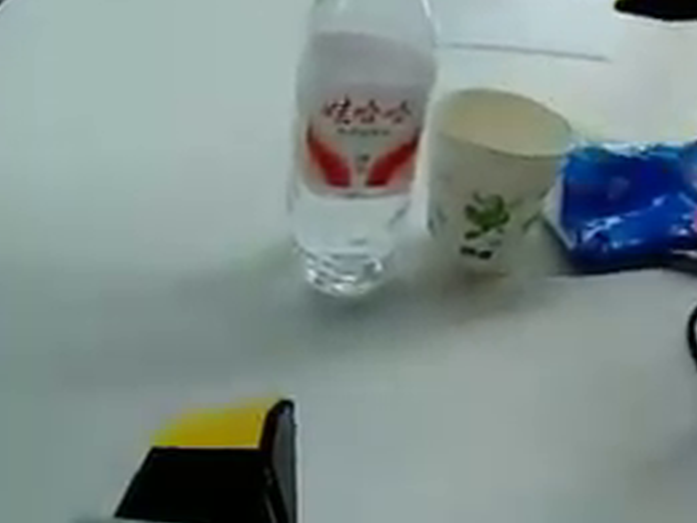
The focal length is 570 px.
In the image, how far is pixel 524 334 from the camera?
266 mm

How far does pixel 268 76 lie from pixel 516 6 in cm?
45.7

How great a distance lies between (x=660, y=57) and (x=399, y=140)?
64.5cm

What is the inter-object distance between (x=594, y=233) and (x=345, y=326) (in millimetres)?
157

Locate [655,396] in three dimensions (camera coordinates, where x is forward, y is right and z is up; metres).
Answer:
(0.237, 0.141, -0.070)

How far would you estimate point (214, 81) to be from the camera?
0.435 m

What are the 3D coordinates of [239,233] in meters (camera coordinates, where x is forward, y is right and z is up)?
(0.305, -0.060, 0.013)

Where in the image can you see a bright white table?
(38, 201)

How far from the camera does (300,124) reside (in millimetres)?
226

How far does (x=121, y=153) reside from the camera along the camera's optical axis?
13.69 inches

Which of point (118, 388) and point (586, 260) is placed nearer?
point (118, 388)

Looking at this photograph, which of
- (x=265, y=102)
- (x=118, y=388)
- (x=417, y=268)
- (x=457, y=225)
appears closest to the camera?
(x=118, y=388)

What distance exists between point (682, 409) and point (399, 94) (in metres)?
0.195

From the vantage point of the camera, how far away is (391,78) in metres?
0.202

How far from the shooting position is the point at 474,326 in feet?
0.881

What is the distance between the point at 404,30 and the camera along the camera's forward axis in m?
0.196

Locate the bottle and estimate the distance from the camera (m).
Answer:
(359, 100), 0.206 m

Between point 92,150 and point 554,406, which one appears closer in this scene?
point 554,406

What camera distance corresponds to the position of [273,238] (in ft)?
1.001
